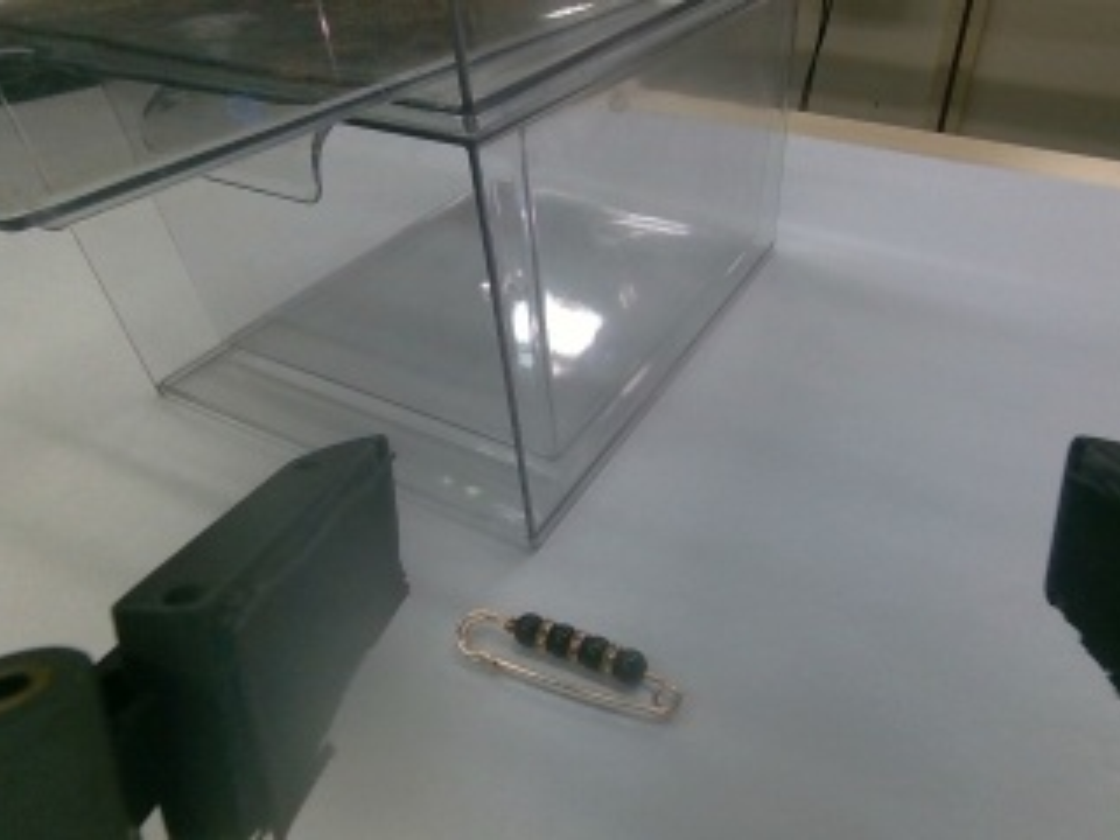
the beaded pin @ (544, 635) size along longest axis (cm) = 6
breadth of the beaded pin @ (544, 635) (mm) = 14
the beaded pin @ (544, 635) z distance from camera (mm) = 177
